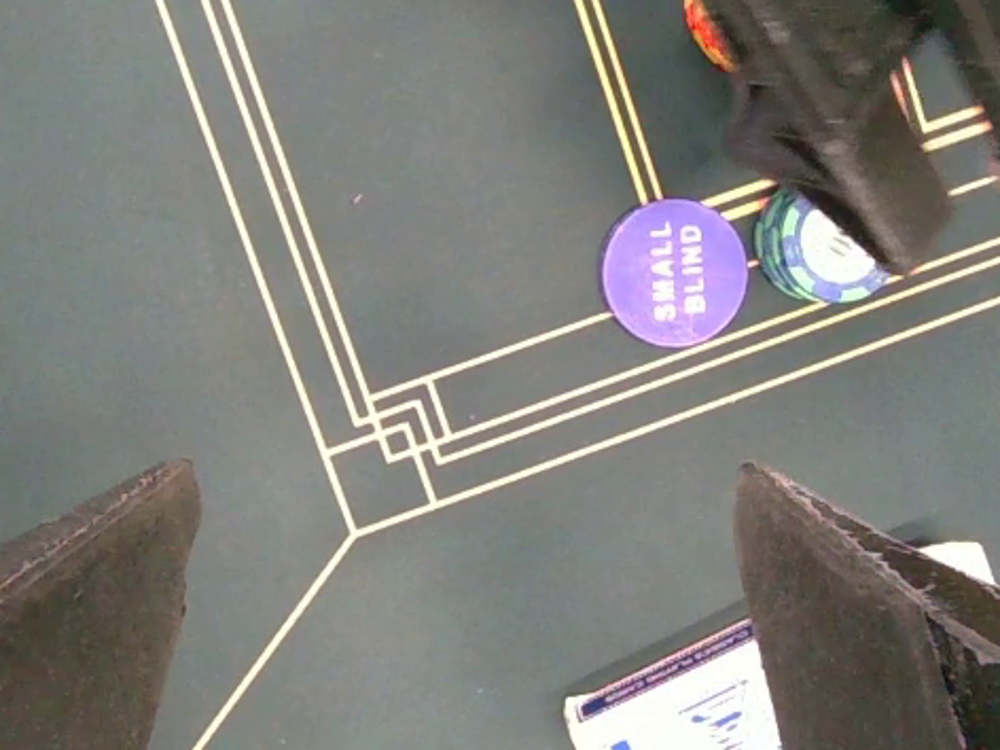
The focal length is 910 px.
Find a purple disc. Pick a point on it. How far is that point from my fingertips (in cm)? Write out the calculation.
Where the fingertips would meet: at (465, 484), depth ≈ 14.8 cm
Purple disc: at (676, 261), depth ≈ 29.1 cm
Ahead = object depth - fingertip depth = 29.1 - 14.8 = 14.3 cm
Right of the fingertips ≈ 6.0 cm
Down from the fingertips ≈ -4.7 cm
Distance = √(ahead² + right² + down²) = √(14.3² + 6.0² + (-4.7)²) = 16.2 cm
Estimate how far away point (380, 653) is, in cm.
29.5
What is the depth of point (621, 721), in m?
0.28
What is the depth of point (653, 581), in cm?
30.1
